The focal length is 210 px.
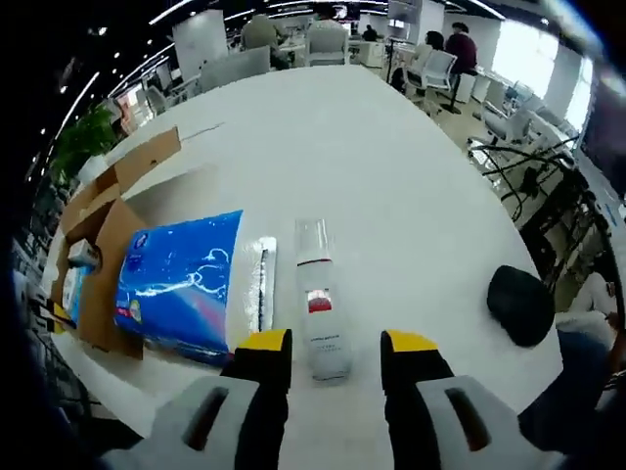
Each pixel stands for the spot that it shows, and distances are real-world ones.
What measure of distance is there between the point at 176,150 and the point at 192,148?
0.129 metres

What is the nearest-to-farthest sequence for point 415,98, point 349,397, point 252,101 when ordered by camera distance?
point 349,397 < point 252,101 < point 415,98

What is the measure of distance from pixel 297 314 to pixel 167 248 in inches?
4.60

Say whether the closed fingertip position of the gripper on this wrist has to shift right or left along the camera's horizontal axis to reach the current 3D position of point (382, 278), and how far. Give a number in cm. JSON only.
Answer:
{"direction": "right", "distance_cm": 3.5}

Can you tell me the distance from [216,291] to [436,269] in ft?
0.582

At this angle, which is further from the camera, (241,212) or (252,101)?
(252,101)

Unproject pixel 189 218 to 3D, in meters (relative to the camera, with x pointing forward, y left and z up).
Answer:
(0.226, 0.183, 0.027)

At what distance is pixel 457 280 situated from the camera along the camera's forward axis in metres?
0.162

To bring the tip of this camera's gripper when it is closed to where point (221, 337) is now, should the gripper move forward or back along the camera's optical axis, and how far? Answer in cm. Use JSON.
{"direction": "back", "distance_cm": 3.2}

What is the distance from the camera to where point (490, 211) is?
0.203 metres

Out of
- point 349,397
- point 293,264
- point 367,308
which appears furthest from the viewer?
point 293,264

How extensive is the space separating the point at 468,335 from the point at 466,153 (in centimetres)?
217.6

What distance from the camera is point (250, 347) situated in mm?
81

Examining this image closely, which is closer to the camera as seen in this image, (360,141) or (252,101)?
(360,141)

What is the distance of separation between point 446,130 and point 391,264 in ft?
8.147

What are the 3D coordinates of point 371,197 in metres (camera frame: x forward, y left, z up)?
(0.221, -0.047, 0.047)

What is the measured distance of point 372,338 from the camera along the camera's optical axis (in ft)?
0.473

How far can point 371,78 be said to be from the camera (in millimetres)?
536

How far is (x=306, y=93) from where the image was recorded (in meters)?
0.446

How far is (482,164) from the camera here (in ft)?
5.010

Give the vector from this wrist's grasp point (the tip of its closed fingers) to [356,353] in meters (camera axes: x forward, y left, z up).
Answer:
(0.011, -0.010, -0.031)

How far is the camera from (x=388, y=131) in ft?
0.996

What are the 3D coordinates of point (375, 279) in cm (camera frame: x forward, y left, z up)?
(17.1, -4.0, -3.4)

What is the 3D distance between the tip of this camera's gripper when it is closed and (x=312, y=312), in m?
0.023

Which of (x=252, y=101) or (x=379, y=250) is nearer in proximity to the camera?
(x=379, y=250)

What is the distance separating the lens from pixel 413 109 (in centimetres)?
37.2

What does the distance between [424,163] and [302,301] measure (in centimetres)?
24.5
